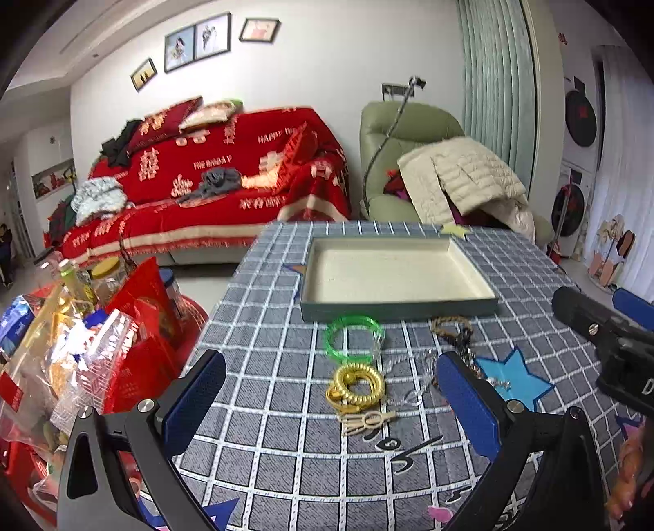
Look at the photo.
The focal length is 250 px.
Need the farther of the spot at (270, 398) and the spot at (317, 209) from the camera.
A) the spot at (317, 209) B) the spot at (270, 398)
A) the spot at (317, 209)

Does the gap between the lens and the spot at (443, 279) exceed 72cm?
A) No B) Yes
A) No

The spot at (131, 277) closer than the spot at (193, 154)?
A) Yes B) No
A) Yes

distance the spot at (317, 209) and the spot at (181, 230)
A) 36.8cm B) 75.7cm C) 52.8cm
B) 75.7cm

Could you estimate how far the spot at (181, 230) is from the camera?
A) 117.6cm B) 196.3cm
A) 117.6cm

Where along the depth axis is the spot at (195, 356), counting from the camera?
A) 17.1cm B) 28.1cm C) 6.3cm D) 10.4cm
B) 28.1cm

